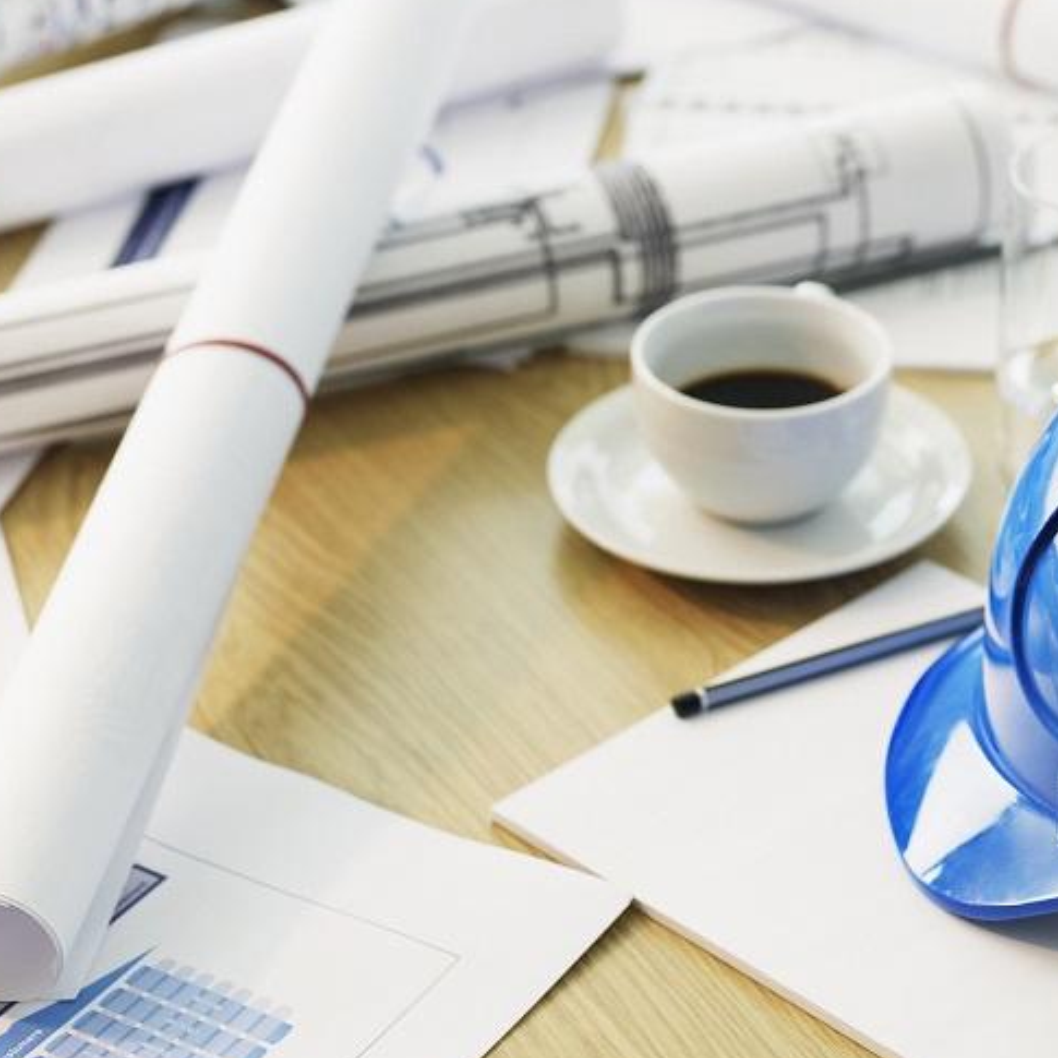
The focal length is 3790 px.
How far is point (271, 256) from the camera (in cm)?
138.3
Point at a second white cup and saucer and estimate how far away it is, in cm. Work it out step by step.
Location: (758, 443)
Endpoints: (552, 452), (963, 439)
Apparent size = sqrt((963 - 552)**2 + (452 - 439)**2) = 411 px
True size ~ 15.1 cm
Depth = focal length * true size / apparent size = 3790 * 15.1 / 411 = 139.2 cm
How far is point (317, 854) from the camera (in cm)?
124.1
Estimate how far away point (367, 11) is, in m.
1.532
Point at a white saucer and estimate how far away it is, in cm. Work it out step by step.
Location: (751, 550)
Endpoints: (559, 502), (965, 494)
Apparent size = sqrt((965 - 559)**2 + (502 - 494)**2) = 406 px
True size ~ 14.9 cm
Depth = focal length * true size / apparent size = 3790 * 14.9 / 406 = 139.1 cm
